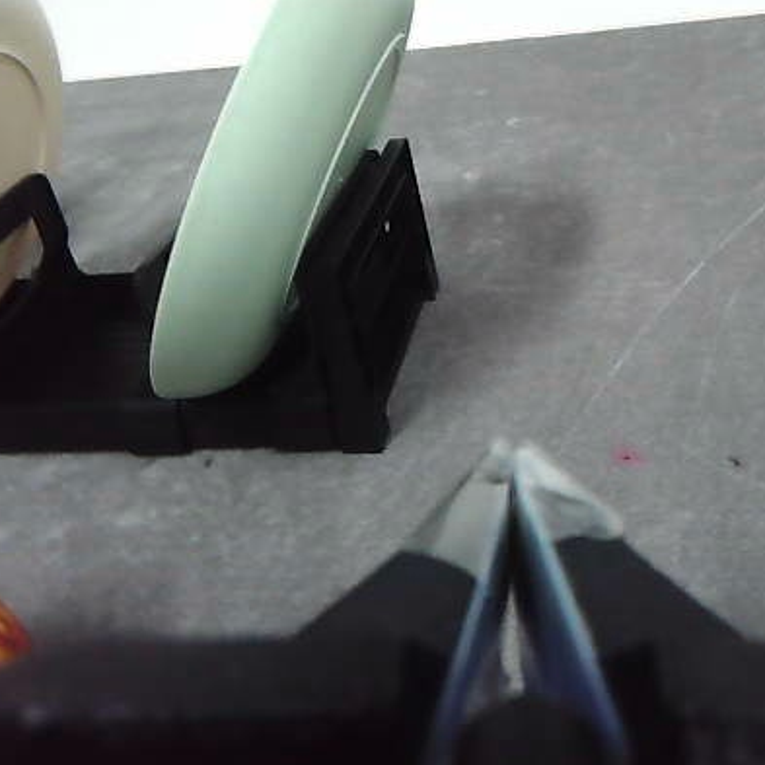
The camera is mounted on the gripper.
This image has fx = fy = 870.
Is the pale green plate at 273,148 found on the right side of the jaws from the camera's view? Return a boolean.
False
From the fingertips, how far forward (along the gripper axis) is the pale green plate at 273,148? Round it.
13 cm
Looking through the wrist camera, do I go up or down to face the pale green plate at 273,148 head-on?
Up
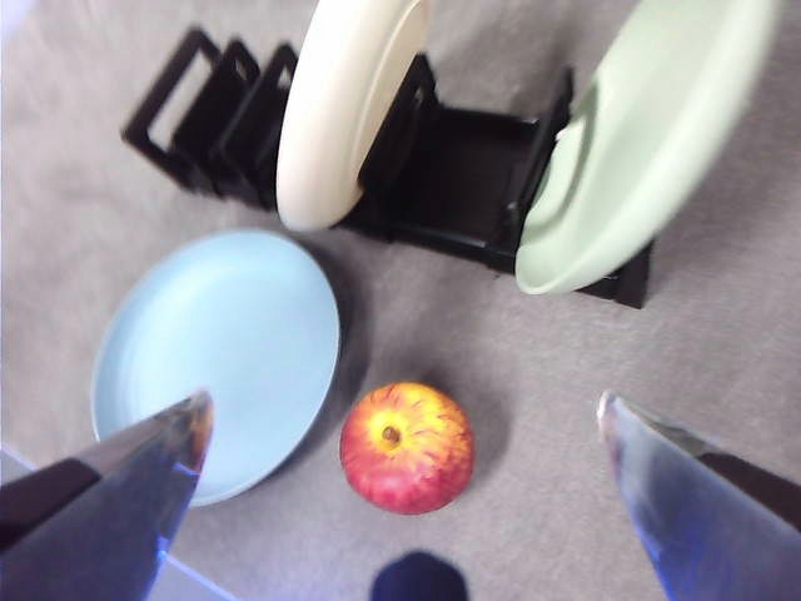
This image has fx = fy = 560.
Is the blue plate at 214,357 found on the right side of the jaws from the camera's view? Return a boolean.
False
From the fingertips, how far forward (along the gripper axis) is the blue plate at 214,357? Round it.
27 cm
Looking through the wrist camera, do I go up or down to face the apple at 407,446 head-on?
Down
